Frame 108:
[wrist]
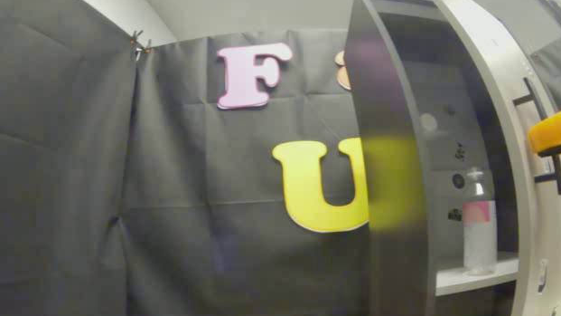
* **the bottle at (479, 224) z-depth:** 421 mm.
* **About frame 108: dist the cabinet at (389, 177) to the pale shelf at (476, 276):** 280 mm.
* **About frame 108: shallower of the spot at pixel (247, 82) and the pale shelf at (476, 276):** The pale shelf at (476, 276).
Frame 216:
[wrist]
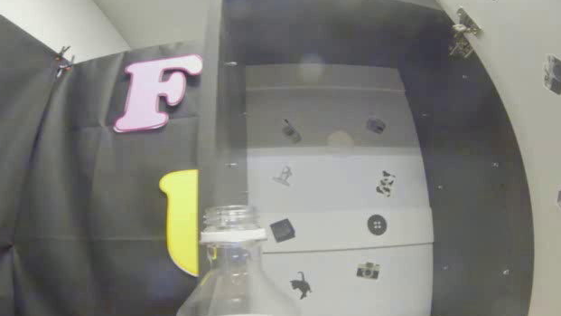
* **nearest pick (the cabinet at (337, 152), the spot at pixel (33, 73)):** The cabinet at (337, 152).
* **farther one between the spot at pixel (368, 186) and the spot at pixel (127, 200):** The spot at pixel (127, 200).
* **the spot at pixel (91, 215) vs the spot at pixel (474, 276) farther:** The spot at pixel (91, 215).
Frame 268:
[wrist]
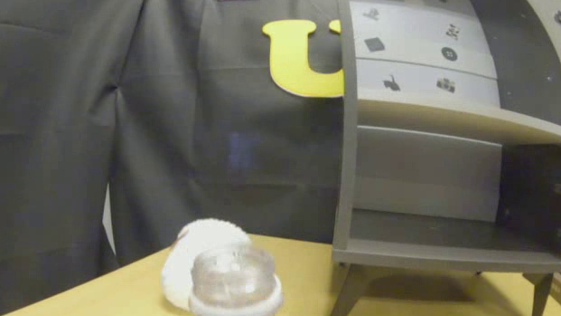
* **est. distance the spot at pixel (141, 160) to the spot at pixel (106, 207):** 250 mm.
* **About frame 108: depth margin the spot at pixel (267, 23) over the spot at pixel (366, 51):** 2004 mm.
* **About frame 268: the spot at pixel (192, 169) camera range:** 929 mm.
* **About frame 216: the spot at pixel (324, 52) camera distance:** 626 mm.
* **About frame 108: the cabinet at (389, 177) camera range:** 557 mm.
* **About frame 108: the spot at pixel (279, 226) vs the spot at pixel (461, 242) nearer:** The spot at pixel (461, 242).
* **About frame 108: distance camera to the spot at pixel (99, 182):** 802 mm.
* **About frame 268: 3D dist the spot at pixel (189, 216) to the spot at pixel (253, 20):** 823 mm.
